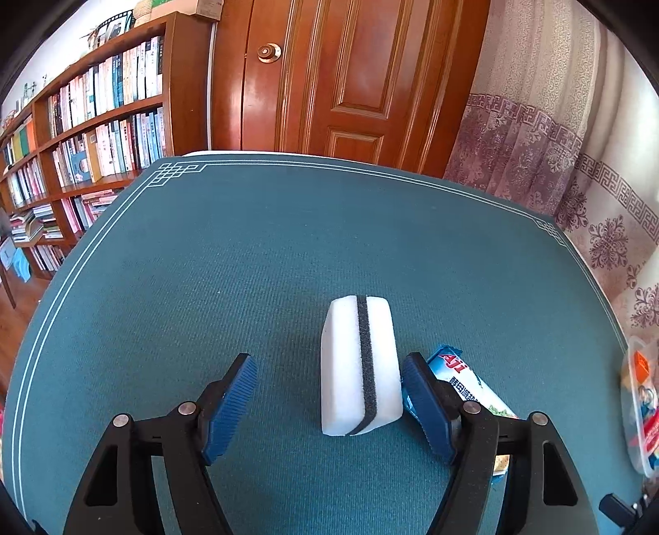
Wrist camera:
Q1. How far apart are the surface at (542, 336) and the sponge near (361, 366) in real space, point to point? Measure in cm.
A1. 20.7cm

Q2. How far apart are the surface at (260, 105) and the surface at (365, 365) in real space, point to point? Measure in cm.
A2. 85.4cm

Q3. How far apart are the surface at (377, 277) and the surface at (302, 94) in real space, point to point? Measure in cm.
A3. 74.3cm

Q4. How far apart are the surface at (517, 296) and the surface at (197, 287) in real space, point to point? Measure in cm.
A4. 28.7cm

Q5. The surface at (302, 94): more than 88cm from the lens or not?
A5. no

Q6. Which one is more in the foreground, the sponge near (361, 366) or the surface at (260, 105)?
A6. the sponge near (361, 366)

